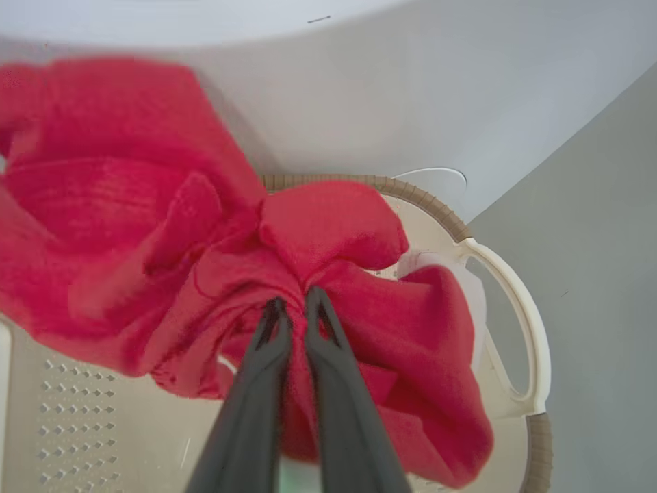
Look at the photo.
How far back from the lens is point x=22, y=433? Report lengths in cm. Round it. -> 19 cm
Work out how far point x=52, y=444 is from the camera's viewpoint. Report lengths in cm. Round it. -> 21 cm
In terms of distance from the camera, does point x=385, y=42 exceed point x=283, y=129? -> nope
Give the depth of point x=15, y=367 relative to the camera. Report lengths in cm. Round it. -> 20 cm
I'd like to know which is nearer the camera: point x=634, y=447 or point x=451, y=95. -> point x=451, y=95
